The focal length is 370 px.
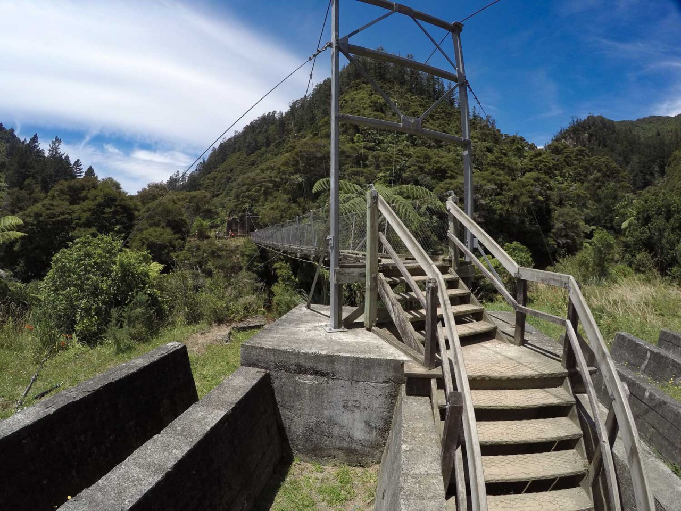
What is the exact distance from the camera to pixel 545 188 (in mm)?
21953

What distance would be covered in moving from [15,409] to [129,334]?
3671mm

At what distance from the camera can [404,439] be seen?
2.57 m

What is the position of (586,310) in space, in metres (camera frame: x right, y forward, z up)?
(1.61, 2.44, -0.36)

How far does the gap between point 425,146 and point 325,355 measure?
2444cm

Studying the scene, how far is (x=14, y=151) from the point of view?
45.2 m

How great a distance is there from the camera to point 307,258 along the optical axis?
13.9 meters

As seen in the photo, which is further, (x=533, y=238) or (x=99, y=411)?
(x=533, y=238)

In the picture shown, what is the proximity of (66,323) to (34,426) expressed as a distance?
764cm

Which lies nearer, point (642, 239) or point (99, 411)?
point (99, 411)

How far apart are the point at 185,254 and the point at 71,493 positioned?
762 inches

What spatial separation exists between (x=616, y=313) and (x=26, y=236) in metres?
27.8

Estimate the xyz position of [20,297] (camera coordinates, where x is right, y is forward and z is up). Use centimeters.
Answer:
(-952, 1108, -126)

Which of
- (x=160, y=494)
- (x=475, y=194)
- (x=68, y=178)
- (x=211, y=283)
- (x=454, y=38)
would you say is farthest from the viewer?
(x=68, y=178)

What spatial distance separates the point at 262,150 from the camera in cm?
4744

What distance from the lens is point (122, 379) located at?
3.41 m

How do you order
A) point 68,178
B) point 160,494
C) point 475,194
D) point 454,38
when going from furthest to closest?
point 68,178 → point 475,194 → point 454,38 → point 160,494

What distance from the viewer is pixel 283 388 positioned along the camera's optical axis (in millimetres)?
3799

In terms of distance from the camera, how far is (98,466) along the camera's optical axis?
315 centimetres

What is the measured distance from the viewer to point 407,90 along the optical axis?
36562mm

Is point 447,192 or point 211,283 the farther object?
point 211,283

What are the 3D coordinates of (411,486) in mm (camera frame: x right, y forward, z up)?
(407, 2131, -1323)

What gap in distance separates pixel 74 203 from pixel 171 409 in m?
27.0
